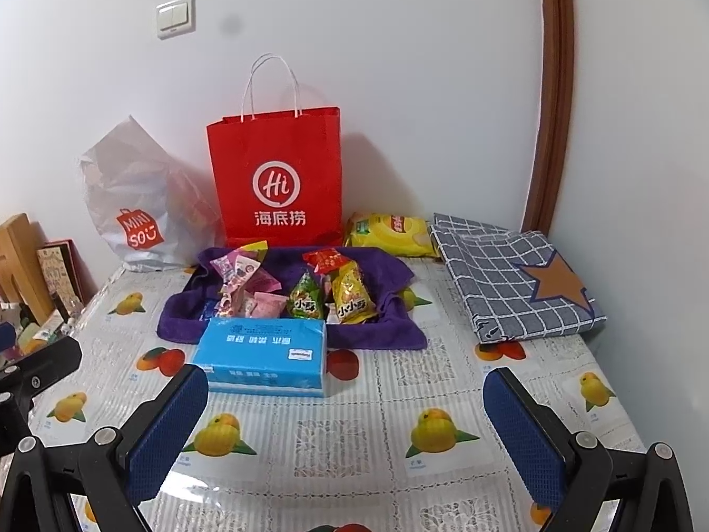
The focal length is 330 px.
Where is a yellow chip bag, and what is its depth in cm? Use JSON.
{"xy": [353, 300], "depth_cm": 43.2}
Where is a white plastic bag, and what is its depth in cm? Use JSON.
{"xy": [148, 207], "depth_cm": 49.1}
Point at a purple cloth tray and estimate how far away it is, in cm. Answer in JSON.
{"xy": [387, 274], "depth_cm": 53.3}
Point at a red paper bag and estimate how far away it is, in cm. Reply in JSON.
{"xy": [276, 165], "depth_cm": 51.2}
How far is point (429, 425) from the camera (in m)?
0.331
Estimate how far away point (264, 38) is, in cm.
48.9
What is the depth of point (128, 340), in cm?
42.9
